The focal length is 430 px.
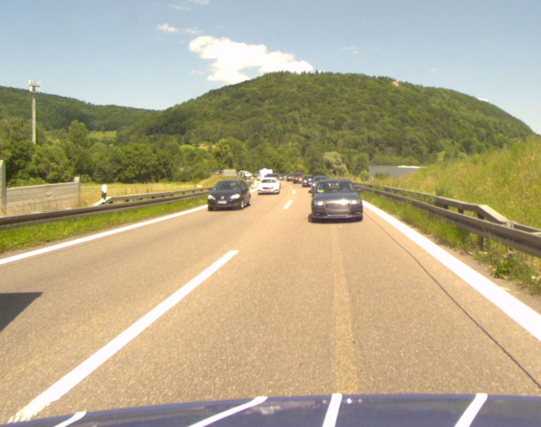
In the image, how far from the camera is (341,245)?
9956 millimetres

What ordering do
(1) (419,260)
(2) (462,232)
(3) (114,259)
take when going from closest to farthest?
1. (1) (419,260)
2. (2) (462,232)
3. (3) (114,259)

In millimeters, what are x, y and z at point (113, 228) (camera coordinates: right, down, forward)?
(-4919, 412, 14997)

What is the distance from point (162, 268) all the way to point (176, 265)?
343 millimetres

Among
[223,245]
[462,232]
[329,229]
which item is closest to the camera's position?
[462,232]

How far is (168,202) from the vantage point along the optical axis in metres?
21.3

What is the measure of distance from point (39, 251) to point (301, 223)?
7.33 meters

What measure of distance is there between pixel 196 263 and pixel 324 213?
5.40 m

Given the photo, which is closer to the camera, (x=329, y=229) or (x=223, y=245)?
(x=223, y=245)

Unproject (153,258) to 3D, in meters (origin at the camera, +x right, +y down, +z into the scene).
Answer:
(-2.39, 0.92, 9.77)

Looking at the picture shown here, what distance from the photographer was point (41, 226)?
12.1m

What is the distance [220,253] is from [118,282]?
269 centimetres

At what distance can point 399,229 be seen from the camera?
12.2 metres

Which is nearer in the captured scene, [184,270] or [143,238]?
[184,270]

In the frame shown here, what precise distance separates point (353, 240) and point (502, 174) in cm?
934

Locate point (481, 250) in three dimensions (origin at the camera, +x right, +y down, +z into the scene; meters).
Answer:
(4.25, 0.75, 8.09)

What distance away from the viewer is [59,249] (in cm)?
1143

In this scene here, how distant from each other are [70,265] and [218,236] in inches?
165

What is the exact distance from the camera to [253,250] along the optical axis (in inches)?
394

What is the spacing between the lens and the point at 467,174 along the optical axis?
20861 millimetres

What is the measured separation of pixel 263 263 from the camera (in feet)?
27.8

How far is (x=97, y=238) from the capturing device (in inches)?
518
